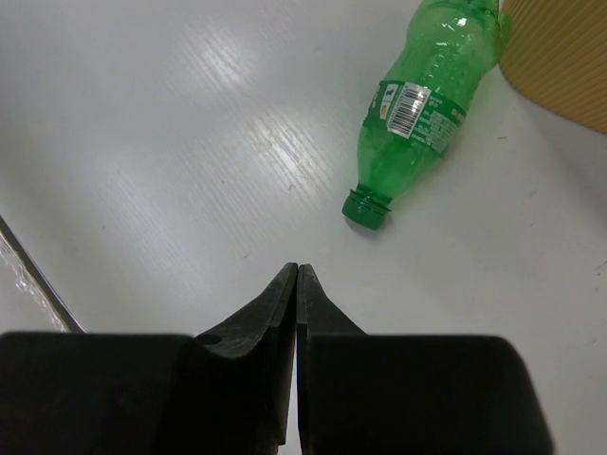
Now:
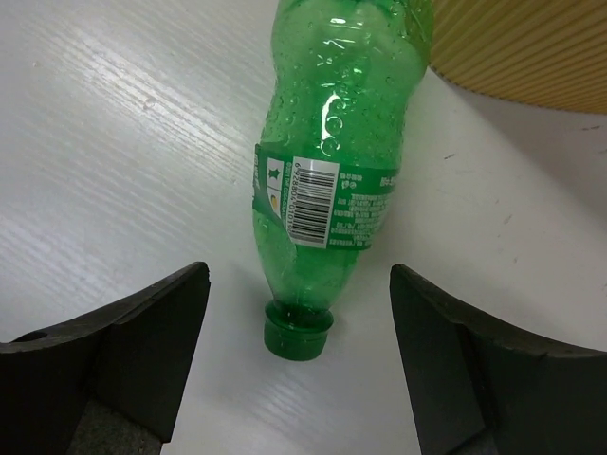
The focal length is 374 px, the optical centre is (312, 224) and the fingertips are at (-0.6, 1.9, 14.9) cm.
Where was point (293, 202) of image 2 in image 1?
[397, 107]
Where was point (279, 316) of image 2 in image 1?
[360, 192]
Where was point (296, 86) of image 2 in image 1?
[418, 45]
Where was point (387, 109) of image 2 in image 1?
[468, 70]
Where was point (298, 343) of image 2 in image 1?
[367, 211]
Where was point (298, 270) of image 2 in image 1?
[384, 156]
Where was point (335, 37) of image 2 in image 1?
[449, 22]
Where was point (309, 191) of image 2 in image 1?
[409, 102]
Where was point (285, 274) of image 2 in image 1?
[375, 157]
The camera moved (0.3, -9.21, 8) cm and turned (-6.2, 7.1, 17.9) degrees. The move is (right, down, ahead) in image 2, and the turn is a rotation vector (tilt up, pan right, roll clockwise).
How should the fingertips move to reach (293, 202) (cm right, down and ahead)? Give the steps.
In image 1: (397, 107)
Lens distortion: small
Corrected for the turn = (397, 107) rotated by (6.2, -7.1, -17.9) degrees = (305, 49)
Disparity in y = 49 − 202 = -153 px
Pixels from centre = 49 − 224 = -175 px
Depth = (focal length × move down − pixels from centre × move ahead) / disparity = (374 × (-9.21) − (-175) × 8) / (-153) = (-3444.54 − (-1400)) / (-153) = -2044.54 / (-153) = 13.4 cm
Right of the camera = (x − centre x) × depth / focal length = (293 − 312) × 13.4 / 374 = -0.7 cm
Down from the camera = (y − centre y) × depth / focal length = (202 − 224) × 13.4 / 374 = -0.8 cm
Offset = (right, down, depth) − fingertips = (-0.7, -0.8, 13.4) − (-0.6, 1.9, 14.9) = (-0.1, -2.7, -1.5) cm
If I closed now, would that point be between the fingertips? no
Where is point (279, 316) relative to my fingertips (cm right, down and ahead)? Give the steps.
In image 1: (360, 192)
Lens distortion: small
Corrected for the turn = (360, 192) rotated by (6.2, -7.1, -17.9) degrees = (296, 145)
Disparity in y = 145 − 316 = -171 px
Pixels from centre = 145 − 224 = -79 px
Depth = (focal length × move down − pixels from centre × move ahead) / disparity = (374 × (-9.21) − (-79) × 8) / (-171) = (-3444.54 − (-632)) / (-171) = -2812.54 / (-171) = 16.4 cm
Right of the camera = (x − centre x) × depth / focal length = (279 − 312) × 16.4 / 374 = -1.4 cm
Down from the camera = (y − centre y) × depth / focal length = (316 − 224) × 16.4 / 374 = 4.0 cm
Offset = (right, down, depth) − fingertips = (-1.4, 4.0, 16.4) − (-0.6, 1.9, 14.9) = (-0.8, 2.1, 1.5) cm
If I closed now, would that point be between the fingertips? no
